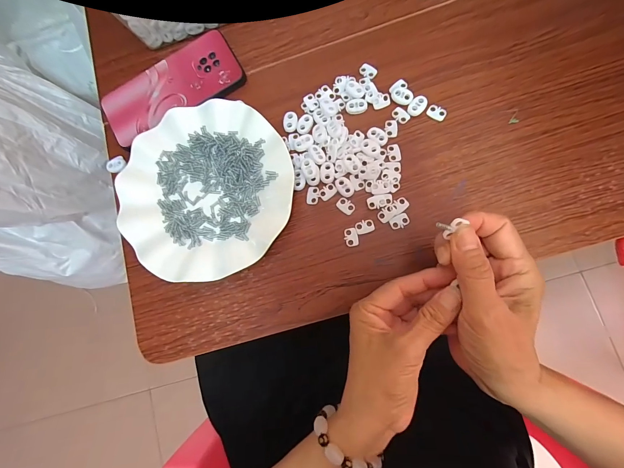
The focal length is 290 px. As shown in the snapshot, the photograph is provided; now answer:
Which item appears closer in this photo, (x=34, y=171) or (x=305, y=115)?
(x=305, y=115)

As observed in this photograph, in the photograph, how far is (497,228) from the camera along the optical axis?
0.210 metres

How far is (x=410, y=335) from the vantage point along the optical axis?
0.204m

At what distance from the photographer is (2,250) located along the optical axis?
1.826 ft

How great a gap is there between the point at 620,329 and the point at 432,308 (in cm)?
83.0

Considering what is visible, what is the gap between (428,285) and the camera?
0.744 feet

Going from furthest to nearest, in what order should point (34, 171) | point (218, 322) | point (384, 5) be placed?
point (34, 171)
point (384, 5)
point (218, 322)

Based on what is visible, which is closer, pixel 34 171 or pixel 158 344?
pixel 158 344

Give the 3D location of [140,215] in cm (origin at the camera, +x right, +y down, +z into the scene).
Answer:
(-18.3, -1.9, 31.0)

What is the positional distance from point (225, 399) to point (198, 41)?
455 mm

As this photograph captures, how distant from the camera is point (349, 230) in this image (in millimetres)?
295

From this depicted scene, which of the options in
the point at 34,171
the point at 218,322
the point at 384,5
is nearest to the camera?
the point at 218,322

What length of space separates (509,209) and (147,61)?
44.3cm

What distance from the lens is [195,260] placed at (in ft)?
0.971

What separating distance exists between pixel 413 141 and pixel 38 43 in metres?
0.846

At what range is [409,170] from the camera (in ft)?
0.974

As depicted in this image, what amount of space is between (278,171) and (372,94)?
131 millimetres

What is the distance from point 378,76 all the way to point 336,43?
0.213 feet

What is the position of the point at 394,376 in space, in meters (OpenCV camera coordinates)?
(0.056, 0.097, 0.197)

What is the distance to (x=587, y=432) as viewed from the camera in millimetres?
209

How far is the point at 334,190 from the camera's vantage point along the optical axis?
0.992 ft

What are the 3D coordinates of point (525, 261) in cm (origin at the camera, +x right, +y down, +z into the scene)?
(14.8, 1.9, 20.2)

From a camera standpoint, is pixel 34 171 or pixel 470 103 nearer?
pixel 470 103
